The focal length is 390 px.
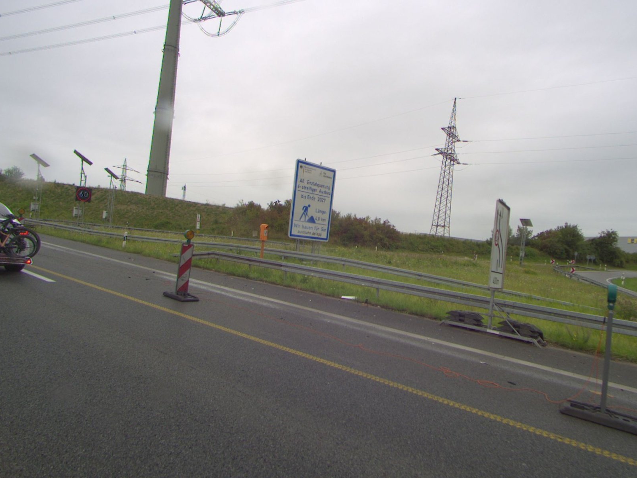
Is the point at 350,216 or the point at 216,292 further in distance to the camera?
the point at 350,216

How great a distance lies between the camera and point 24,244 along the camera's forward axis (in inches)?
331

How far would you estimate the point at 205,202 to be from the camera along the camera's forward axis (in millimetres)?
66113

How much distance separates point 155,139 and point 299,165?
6635 centimetres

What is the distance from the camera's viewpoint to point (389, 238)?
215ft

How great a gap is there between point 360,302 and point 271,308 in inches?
147

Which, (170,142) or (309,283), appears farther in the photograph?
(170,142)

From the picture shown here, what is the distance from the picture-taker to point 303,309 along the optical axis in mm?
9286

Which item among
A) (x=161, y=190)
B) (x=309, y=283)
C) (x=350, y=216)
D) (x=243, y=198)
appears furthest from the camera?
(x=161, y=190)

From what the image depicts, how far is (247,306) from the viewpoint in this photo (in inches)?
348

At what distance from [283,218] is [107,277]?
51.3 m

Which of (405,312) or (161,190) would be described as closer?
(405,312)

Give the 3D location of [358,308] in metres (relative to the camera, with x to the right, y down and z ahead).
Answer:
(1.11, 1.83, 10.60)

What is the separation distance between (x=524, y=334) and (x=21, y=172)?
3891 inches

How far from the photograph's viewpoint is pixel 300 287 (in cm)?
1373

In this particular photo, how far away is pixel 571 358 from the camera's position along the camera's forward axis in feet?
23.8

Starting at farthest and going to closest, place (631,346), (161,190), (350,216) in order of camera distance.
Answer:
(161,190) → (350,216) → (631,346)

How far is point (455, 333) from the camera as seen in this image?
8.45 metres

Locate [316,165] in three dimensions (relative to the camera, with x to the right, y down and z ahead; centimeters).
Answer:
(-7, -401, 2253)

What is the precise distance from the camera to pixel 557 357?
7.08 metres

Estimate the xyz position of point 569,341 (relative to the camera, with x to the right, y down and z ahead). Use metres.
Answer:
(5.65, 2.22, 8.48)

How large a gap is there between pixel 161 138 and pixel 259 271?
237ft

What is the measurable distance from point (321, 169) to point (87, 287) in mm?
15659
